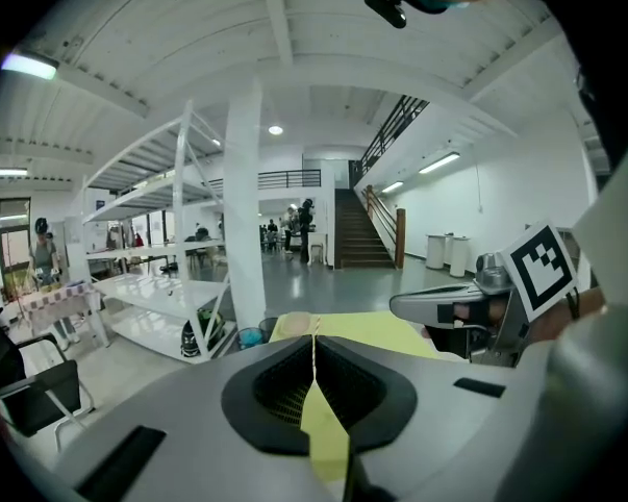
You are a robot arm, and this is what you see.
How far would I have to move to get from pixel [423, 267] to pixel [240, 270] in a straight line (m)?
3.726 metres
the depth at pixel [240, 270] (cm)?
123.3 centimetres
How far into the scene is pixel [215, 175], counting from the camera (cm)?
558.6 centimetres
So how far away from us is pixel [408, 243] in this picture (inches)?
176.8 inches
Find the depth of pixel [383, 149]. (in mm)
3750 millimetres
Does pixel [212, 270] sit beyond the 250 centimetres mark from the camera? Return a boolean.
true
